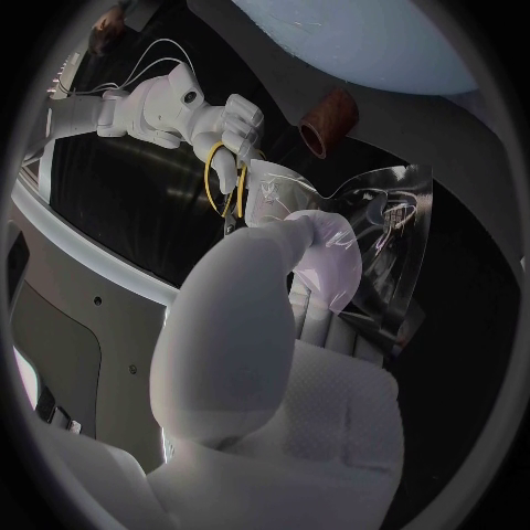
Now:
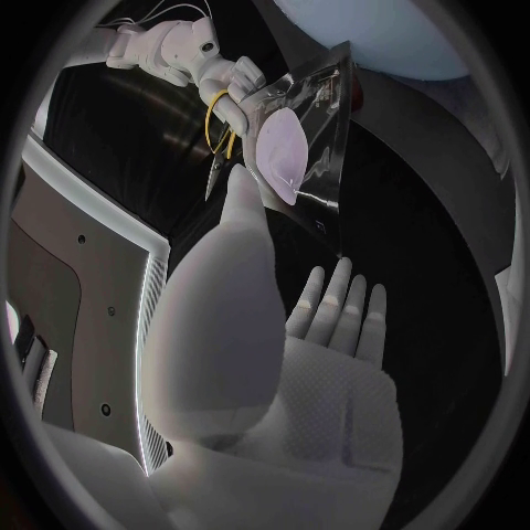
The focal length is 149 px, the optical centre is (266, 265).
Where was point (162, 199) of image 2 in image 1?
[174, 252]
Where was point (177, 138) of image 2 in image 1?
[180, 191]
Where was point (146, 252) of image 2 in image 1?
[163, 307]
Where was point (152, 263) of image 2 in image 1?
[170, 316]
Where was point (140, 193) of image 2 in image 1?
[151, 250]
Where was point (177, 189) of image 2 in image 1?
[187, 241]
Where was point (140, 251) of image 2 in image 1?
[157, 306]
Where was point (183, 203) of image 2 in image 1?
[195, 254]
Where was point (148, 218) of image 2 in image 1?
[162, 272]
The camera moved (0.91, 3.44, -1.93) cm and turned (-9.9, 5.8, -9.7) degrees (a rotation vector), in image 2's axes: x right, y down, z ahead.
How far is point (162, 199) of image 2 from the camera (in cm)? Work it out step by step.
In image 1: (174, 252)
Lens distortion: too large to triangulate
Depth by eye ≈ 114.8 cm
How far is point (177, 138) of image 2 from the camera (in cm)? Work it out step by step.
In image 1: (180, 191)
Lens distortion: too large to triangulate
Depth by eye ≈ 86.0 cm
